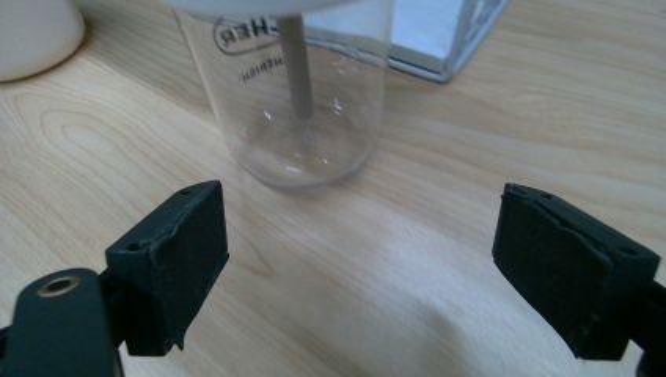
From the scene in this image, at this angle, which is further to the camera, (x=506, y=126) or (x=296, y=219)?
(x=506, y=126)

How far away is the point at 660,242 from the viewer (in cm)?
13.5

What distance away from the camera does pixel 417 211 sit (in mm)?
148

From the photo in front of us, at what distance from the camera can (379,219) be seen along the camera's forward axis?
0.146m

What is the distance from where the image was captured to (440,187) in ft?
0.506

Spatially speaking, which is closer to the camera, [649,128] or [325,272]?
[325,272]

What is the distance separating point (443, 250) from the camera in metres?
0.136

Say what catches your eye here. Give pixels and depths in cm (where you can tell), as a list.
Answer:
- mug (30, 30): 20.8 cm
- jar (299, 101)

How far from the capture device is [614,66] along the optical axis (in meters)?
0.200

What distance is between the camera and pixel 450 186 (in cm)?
15.4

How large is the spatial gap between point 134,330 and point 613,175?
0.630ft

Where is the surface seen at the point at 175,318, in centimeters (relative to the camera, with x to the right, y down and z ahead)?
(-3.1, 2.6, 6.8)

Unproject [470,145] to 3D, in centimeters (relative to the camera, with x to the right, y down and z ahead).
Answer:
(6.8, -2.1, 16.8)

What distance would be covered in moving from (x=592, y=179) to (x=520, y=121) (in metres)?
0.043

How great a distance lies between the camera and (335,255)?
0.450 ft

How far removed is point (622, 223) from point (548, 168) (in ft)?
0.116

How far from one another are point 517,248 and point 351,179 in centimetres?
8.6

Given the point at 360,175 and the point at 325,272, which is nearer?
the point at 325,272
